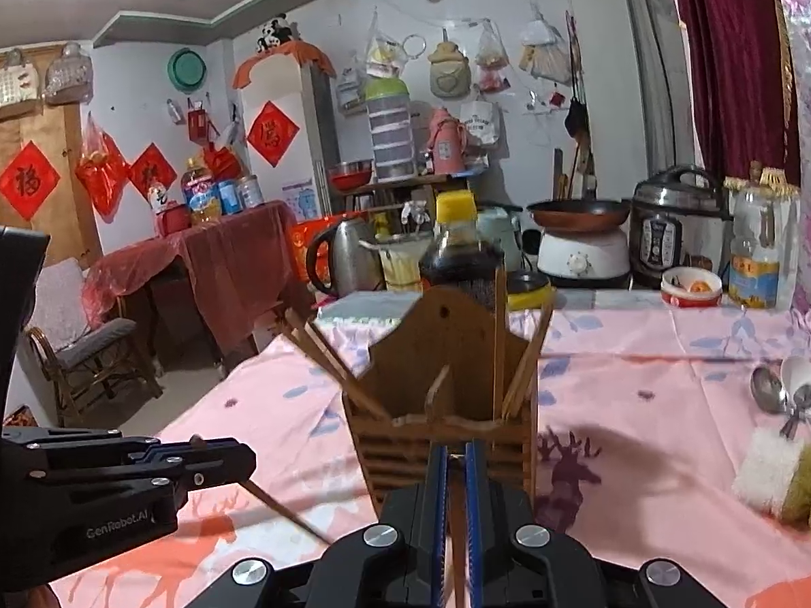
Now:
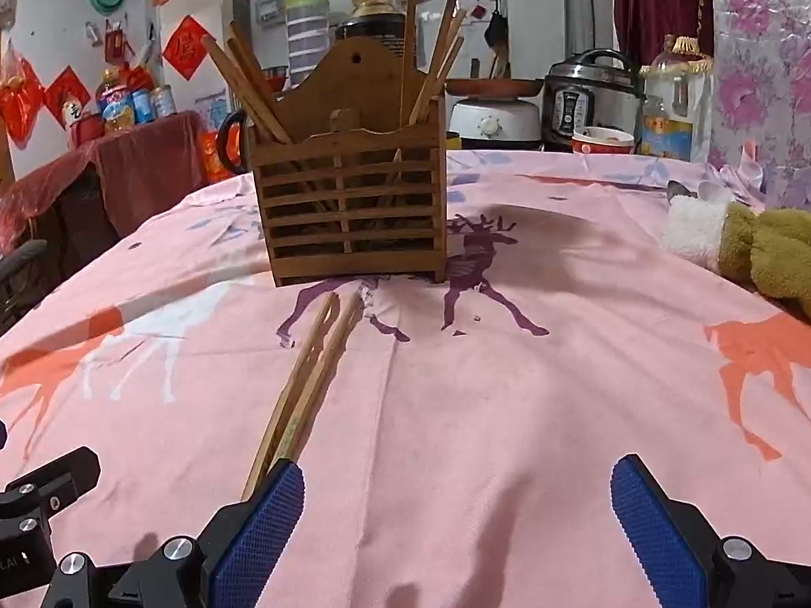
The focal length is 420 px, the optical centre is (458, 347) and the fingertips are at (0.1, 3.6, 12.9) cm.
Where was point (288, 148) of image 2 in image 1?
[384, 424]
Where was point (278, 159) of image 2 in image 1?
[375, 432]
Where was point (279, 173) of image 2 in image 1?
[377, 439]
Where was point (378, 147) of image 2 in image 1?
[473, 437]
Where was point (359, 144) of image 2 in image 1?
[455, 434]
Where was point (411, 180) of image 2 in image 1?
[503, 450]
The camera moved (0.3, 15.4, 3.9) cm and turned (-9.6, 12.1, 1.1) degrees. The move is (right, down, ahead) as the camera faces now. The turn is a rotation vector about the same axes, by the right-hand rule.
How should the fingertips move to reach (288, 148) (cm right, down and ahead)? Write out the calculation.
Match in image 1: (384, 424)
Lens distortion: too large to triangulate
Estimated depth ≈ 26.4 cm
Right of the camera ≈ -12.4 cm
Down from the camera ≈ -14.6 cm
From the fingertips = (right, down, depth) - fingertips = (-12.4, -14.6, 26.4) - (0.1, 3.6, 12.9) = (-12.5, -18.2, 13.5) cm
Between the fingers? no
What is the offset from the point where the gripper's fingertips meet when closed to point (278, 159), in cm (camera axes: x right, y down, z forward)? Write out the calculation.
Match in image 1: (375, 432)
Lens distortion: too large to triangulate
Estimated depth ≈ 26.8 cm
Right of the camera ≈ -13.3 cm
Down from the camera ≈ -13.9 cm
From the fingertips = (right, down, depth) - fingertips = (-13.3, -13.9, 26.8) - (0.1, 3.6, 12.9) = (-13.4, -17.5, 13.9) cm
Between the fingers? no
